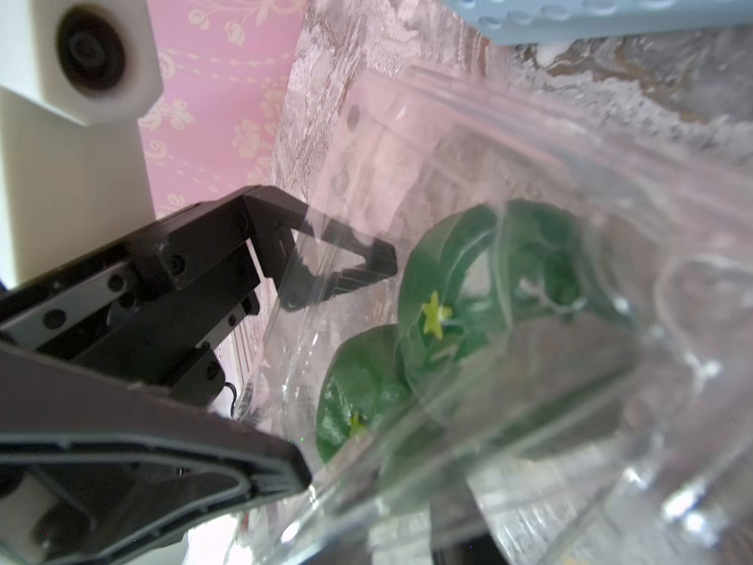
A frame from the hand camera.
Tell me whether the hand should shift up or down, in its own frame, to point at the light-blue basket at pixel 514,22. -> up
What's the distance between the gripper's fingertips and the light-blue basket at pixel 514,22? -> 15.2 centimeters
